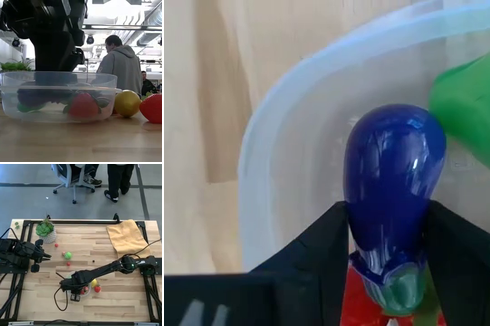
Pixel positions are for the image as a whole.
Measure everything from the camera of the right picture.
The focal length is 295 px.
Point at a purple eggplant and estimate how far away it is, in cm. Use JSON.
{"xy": [393, 172], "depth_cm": 8.8}
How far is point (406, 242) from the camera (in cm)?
9.4
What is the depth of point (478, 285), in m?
0.064
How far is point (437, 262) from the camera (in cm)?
8.7
